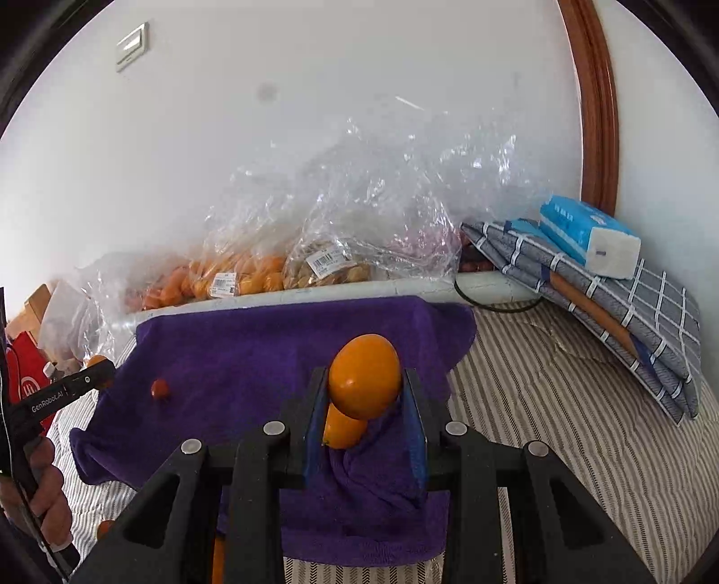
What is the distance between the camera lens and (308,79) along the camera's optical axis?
289mm

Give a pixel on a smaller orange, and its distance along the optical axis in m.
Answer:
[342, 431], 0.163 m

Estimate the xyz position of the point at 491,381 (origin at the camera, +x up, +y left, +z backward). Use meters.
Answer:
(-0.062, -0.104, -0.206)

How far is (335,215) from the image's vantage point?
0.333 meters

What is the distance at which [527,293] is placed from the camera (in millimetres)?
249

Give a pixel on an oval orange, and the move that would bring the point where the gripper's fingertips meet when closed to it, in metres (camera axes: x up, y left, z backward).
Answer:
(364,375), offset (0.008, 0.001, 0.021)

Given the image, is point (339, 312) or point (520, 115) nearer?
point (339, 312)

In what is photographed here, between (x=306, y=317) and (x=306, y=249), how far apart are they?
0.351ft

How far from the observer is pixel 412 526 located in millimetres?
121

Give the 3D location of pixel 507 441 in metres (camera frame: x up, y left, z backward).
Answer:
(-0.096, -0.101, -0.161)

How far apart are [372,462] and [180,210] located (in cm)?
47.0

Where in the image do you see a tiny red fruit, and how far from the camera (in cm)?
(160, 389), 21.3 cm

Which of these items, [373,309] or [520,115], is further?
[520,115]

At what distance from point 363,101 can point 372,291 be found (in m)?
0.274

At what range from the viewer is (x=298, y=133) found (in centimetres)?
33.3

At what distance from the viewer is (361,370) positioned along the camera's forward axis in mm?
110

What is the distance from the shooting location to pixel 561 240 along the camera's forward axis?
0.282m

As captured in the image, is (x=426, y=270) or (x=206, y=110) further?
(x=206, y=110)

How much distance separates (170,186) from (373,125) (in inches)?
13.93

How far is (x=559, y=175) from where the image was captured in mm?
363
